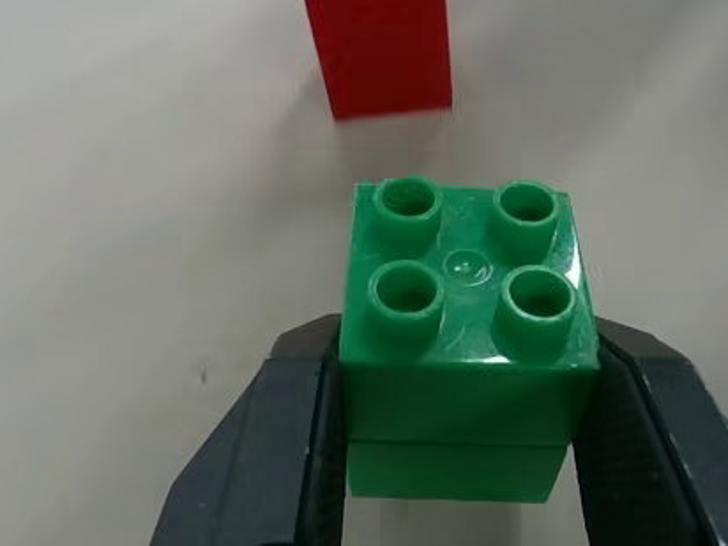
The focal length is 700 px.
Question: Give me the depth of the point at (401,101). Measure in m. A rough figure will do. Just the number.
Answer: 0.18

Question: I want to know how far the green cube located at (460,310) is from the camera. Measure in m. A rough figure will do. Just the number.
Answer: 0.08

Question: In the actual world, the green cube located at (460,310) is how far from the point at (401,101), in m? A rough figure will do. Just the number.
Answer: 0.11

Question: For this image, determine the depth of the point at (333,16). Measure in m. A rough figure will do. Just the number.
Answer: 0.16

